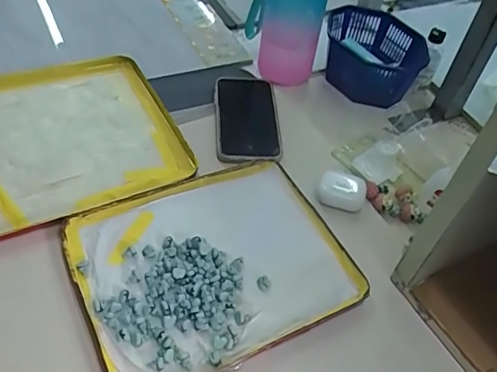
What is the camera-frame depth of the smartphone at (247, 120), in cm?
61.9
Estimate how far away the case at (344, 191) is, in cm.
55.2
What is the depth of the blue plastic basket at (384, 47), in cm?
71.2
